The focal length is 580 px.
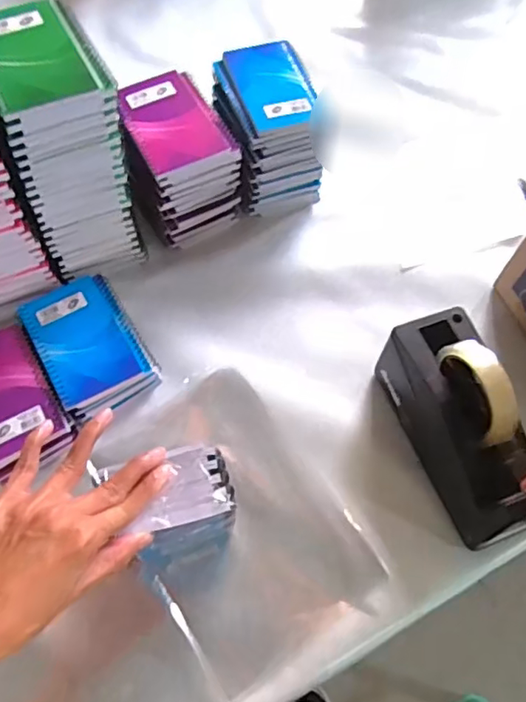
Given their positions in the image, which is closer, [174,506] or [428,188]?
[174,506]

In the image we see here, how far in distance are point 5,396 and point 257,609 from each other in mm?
309

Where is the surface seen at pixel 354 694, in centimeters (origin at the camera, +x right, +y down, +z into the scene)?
(19.3, 72.5, 121.8)

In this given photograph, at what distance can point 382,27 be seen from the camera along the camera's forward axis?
2.983 feet

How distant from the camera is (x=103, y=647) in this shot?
55.8 cm

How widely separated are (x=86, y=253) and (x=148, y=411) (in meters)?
0.186

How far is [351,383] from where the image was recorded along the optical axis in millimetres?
608

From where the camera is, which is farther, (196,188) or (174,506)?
(196,188)

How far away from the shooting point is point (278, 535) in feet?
1.757

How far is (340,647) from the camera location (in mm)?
496

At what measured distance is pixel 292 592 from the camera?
0.516 m

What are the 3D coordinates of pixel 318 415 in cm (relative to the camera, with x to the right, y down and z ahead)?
(5.6, 6.6, 59.2)

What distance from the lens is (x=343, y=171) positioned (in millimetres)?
768

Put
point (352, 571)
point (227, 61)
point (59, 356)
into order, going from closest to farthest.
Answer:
point (352, 571)
point (59, 356)
point (227, 61)

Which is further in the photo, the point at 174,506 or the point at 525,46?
the point at 525,46

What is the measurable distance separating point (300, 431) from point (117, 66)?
1.915 ft

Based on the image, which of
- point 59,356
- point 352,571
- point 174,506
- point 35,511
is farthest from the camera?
point 59,356

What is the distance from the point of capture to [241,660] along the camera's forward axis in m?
0.488

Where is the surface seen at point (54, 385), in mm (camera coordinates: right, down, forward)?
(-203, 33, 564)

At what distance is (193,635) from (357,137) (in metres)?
0.639

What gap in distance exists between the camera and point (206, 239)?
0.696 m

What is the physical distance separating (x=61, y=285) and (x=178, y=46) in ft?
1.459

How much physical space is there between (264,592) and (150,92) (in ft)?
1.704
